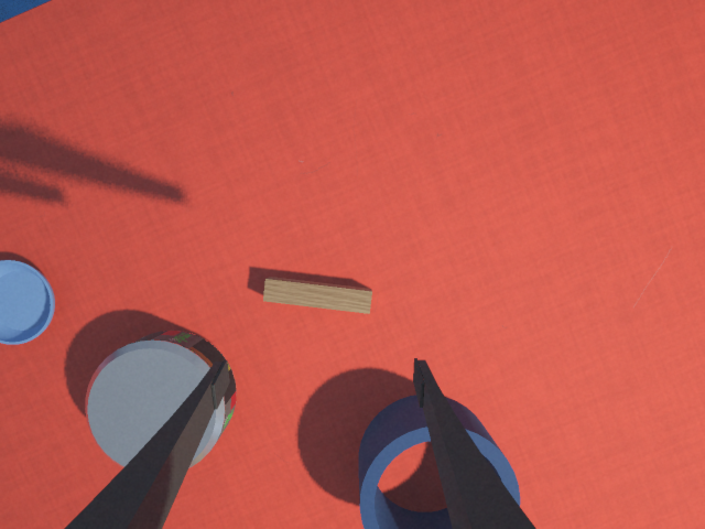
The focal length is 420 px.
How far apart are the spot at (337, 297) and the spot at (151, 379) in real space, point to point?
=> 12.2 centimeters
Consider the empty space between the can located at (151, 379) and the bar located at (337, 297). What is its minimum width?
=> 4.7 centimeters
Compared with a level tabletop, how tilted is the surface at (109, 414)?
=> 0°
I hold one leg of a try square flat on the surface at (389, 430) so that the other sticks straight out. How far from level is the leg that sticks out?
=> 0°
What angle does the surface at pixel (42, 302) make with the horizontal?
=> 0°
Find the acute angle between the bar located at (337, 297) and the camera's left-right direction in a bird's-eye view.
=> 7°
